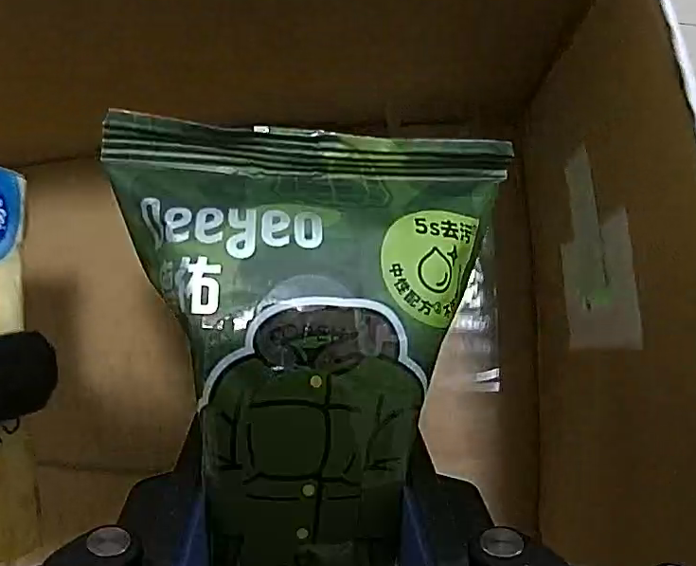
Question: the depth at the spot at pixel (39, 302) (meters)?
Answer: About 0.189 m

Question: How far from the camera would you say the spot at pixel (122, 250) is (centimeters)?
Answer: About 18.9 cm

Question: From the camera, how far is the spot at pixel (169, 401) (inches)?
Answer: About 7.2 in

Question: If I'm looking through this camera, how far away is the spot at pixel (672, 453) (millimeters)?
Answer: About 103 mm

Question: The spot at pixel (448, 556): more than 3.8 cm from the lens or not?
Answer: Yep

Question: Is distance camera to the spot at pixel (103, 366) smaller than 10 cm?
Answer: Nope

